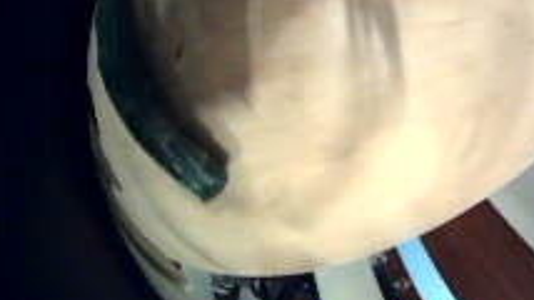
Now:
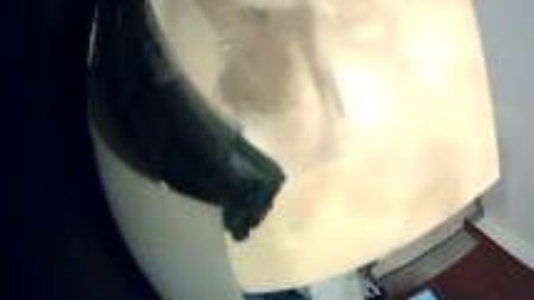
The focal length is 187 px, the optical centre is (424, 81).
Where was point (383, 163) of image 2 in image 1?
[451, 140]
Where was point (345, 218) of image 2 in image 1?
[377, 215]
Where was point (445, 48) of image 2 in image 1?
out of view
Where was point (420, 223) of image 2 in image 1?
[464, 206]
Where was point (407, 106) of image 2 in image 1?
[509, 48]
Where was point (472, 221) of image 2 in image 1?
hidden
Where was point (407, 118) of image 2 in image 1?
[504, 69]
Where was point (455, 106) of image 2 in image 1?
out of view
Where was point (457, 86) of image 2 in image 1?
out of view
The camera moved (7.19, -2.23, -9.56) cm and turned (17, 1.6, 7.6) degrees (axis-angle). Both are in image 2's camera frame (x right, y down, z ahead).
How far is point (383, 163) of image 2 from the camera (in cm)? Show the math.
Match in image 1: (451, 140)
Lens distortion: small
With the camera's turn undone = (451, 140) rotated by (-17, -1.6, -7.6) degrees = (462, 204)
Disparity in x = 462 - 383 = 79 px
Pixels from centre = 462 - 424 = 38 px
Depth = (focal length × move right - pixels from centre × move ahead) / disparity = (187 × 7.19 - 38 × (-9.56)) / 79 = (1344.53 - (-363.28)) / 79 = 1707.81 / 79 = 21.6 cm
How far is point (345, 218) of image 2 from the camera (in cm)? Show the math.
Match in image 1: (377, 215)
Lens distortion: too large to triangulate
Depth ≈ 18.5 cm
